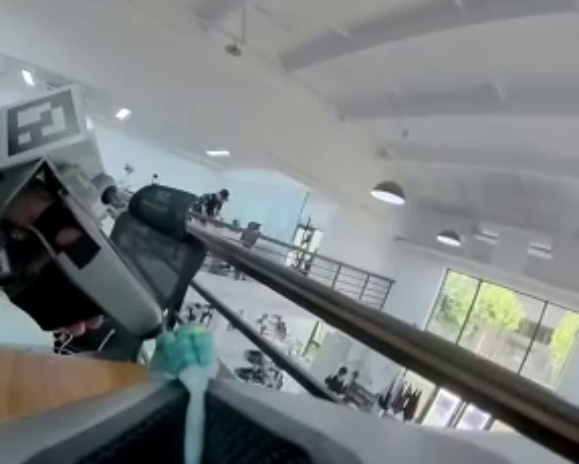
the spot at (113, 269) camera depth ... 0.15 metres
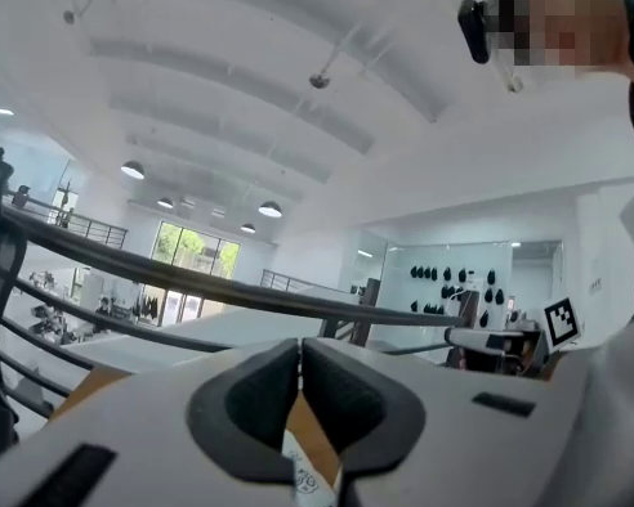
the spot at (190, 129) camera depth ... 3.16 metres
